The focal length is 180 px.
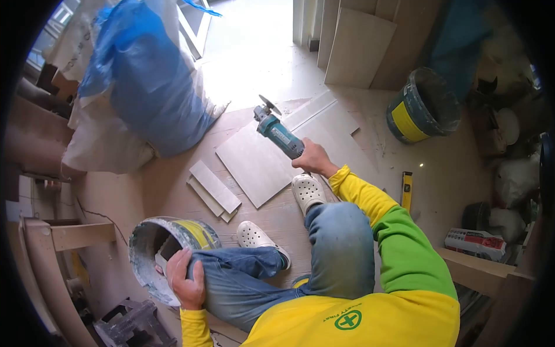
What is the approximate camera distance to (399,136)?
745 millimetres

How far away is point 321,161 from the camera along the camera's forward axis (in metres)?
0.487

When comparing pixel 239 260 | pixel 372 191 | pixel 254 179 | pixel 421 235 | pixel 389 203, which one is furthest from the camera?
pixel 254 179

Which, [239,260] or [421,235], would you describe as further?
[239,260]

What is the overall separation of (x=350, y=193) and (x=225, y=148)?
23.39 inches

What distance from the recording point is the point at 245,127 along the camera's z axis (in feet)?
2.671

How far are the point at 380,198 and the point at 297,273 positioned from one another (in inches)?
22.38

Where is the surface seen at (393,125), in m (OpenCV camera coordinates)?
(0.571, -0.241, 0.744)

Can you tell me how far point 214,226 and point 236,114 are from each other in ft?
1.742

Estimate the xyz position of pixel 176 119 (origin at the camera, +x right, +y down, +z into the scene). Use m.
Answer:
(-0.390, -0.207, 0.602)

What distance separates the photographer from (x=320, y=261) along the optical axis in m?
0.308

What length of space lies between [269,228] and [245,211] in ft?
0.416

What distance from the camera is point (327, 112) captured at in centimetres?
79.6

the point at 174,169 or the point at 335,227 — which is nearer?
the point at 335,227

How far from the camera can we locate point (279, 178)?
2.528ft

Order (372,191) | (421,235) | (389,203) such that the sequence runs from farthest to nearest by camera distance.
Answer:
(372,191) > (389,203) > (421,235)

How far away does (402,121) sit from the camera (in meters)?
0.647

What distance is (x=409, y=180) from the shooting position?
0.719 m

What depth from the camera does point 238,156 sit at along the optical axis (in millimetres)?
791

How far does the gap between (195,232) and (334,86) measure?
0.921 m

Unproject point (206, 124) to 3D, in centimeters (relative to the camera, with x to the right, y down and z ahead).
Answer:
(-33.5, -23.1, 78.4)

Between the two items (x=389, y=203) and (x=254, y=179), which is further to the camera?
(x=254, y=179)

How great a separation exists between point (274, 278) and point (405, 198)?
726mm
